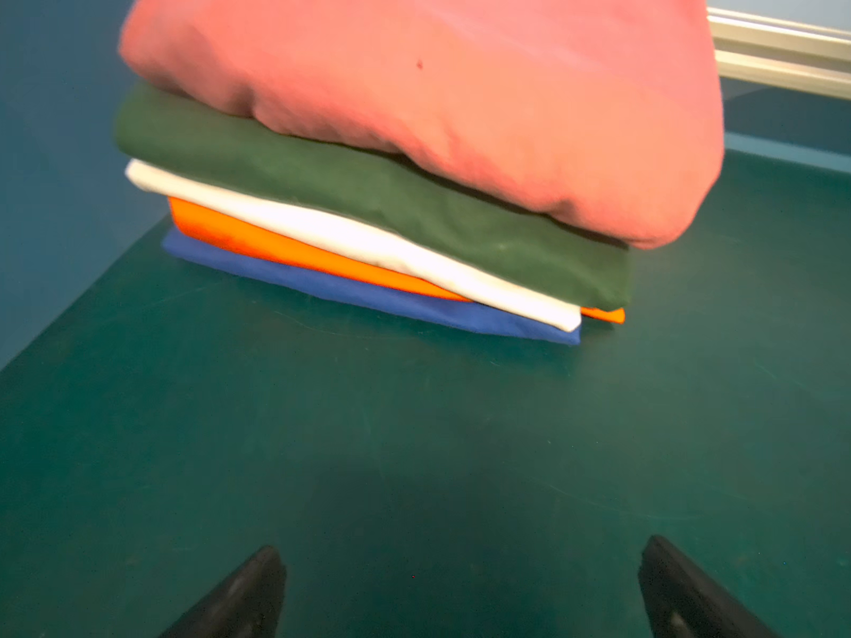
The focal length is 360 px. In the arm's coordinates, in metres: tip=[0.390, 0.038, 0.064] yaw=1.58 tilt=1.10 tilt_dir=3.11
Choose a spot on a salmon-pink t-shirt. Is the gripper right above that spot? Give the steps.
Salmon-pink t-shirt: at (453, 93)
Spot straight below the gripper: (447, 561)
Offset right in the image ≈ -0.005 m
Offset up in the image ≈ 0.125 m
Image right, in the arm's axes = (cos(yaw), sin(yaw)) = (cos(1.58), sin(1.58)) = (-0.009, 1.000)
Image up, in the arm's axes = (-sin(yaw), cos(yaw)) = (-1.000, -0.009)
Move = offset right × image right + offset up × image up = -0.005 × (-0.009, 1.000) + 0.125 × (-1.000, -0.009) = (-0.125, -0.006) m
Goal = tip + move = (0.390, 0.038) + (-0.125, -0.006) = (0.265, 0.032) m
Distance to move = √((-0.125)² + (-0.006)²) = 0.125 m
Lined up (within 0.02 m)? 0.125 ≥ 0.02, so no
